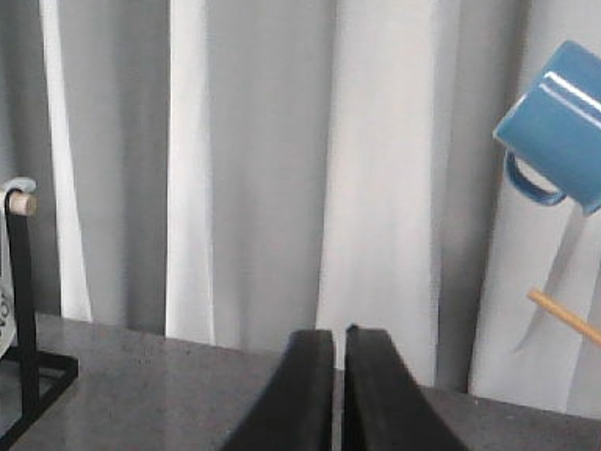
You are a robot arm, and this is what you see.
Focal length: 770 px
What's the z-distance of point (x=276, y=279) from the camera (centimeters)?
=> roughly 67.4 centimeters
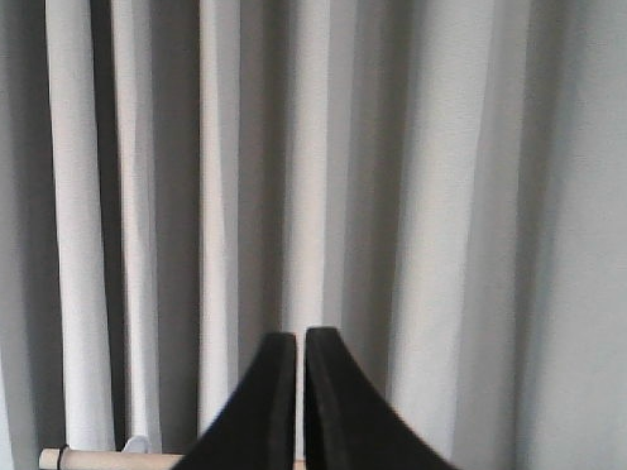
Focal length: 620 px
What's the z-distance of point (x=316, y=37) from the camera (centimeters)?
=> roughly 50.3 centimeters
